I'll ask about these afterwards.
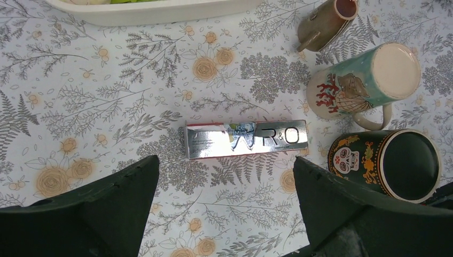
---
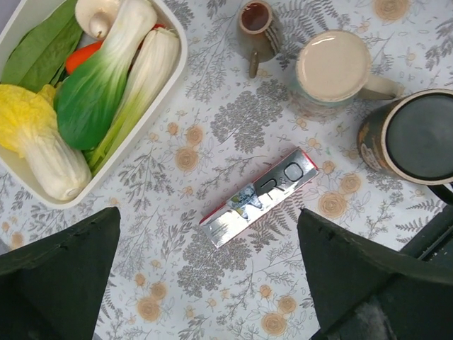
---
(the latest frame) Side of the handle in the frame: right.
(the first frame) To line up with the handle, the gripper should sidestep right.
